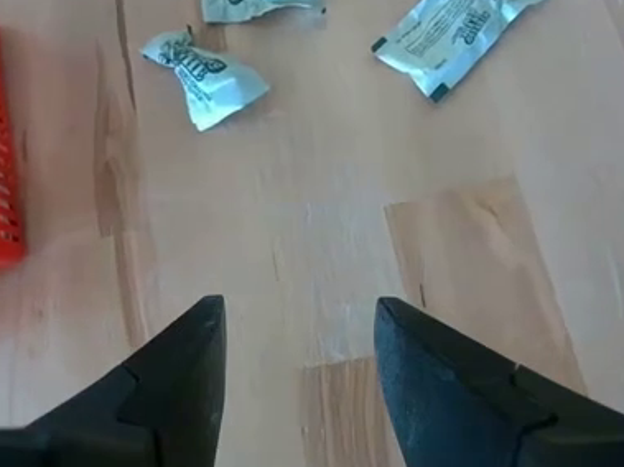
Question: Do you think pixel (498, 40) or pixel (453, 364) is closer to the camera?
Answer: pixel (453, 364)

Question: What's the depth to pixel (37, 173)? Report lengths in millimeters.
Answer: 217

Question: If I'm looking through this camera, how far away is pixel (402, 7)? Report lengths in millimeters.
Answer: 200

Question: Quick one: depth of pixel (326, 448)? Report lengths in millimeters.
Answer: 174

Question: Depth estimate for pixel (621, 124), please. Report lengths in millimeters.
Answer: 177

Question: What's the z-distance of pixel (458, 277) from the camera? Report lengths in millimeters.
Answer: 177

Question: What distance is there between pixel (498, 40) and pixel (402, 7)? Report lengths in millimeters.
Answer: 36

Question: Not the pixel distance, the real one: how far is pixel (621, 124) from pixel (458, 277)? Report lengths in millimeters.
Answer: 70

